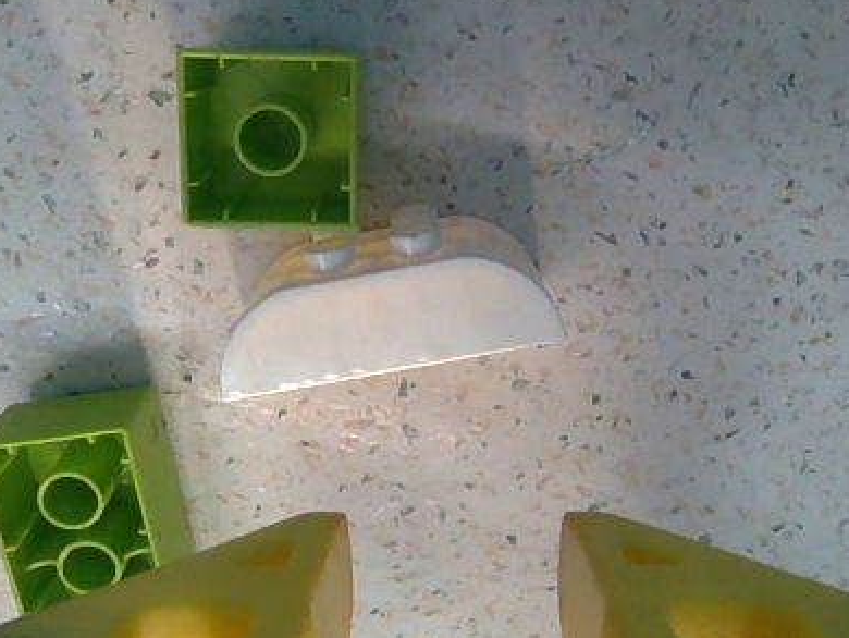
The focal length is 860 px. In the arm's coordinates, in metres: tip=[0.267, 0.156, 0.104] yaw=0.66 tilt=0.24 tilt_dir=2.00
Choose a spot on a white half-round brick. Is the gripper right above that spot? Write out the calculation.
White half-round brick: at (390, 314)
Going straight down, the gripper lands at: (434, 354)
Offset right in the image ≈ -0.007 m
Offset up in the image ≈ 0.008 m
Image right, in the arm's axes = (cos(yaw), sin(yaw)) = (cos(0.66), sin(0.66)) = (0.790, 0.613)
Image up, in the arm's axes = (-sin(yaw), cos(yaw)) = (-0.613, 0.790)
Move = offset right · image right + offset up · image up = -0.007 · (0.790, 0.613) + 0.008 · (-0.613, 0.790) = (-0.010, 0.002) m
Target = tip + move = (0.267, 0.156) + (-0.010, 0.002) = (0.257, 0.158) m
Length of the move = √((-0.010)² + 0.002²) = 0.010 m
Lined up (within 0.02 m)? 0.010 < 0.02, so yes
